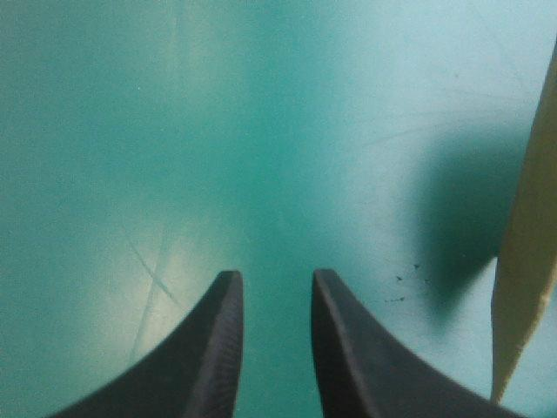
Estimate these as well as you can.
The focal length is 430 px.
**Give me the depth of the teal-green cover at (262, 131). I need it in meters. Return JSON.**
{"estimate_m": 0.288}

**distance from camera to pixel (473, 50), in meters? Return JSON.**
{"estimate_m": 0.276}

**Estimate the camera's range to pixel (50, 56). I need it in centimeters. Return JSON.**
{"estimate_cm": 31.6}

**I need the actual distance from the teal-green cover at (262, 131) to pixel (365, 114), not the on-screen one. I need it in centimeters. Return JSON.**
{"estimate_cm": 6.8}

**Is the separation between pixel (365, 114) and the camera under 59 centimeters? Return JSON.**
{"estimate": true}

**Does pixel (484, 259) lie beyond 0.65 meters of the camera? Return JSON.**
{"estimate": false}

